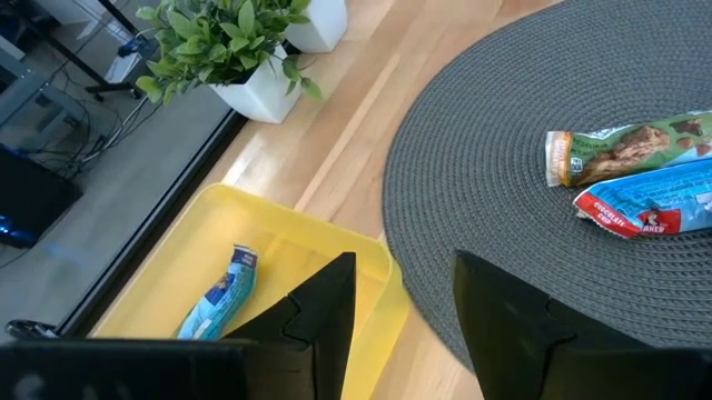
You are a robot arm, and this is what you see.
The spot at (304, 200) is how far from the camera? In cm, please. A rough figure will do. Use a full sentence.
The camera sees the spot at (304, 200) at a depth of 34 centimetres.
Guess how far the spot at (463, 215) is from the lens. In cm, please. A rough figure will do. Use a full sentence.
The estimated depth of the spot at (463, 215) from the camera is 27 centimetres.
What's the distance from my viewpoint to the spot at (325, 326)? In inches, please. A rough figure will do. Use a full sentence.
Measured from the camera, the spot at (325, 326) is 3 inches away.
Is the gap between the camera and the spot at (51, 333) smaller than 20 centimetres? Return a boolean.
False
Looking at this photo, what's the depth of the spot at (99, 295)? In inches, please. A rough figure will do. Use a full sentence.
The spot at (99, 295) appears at a camera distance of 15 inches.
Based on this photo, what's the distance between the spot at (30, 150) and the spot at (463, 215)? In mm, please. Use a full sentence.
A string stretched from the spot at (30, 150) to the spot at (463, 215) would measure 3108 millimetres.
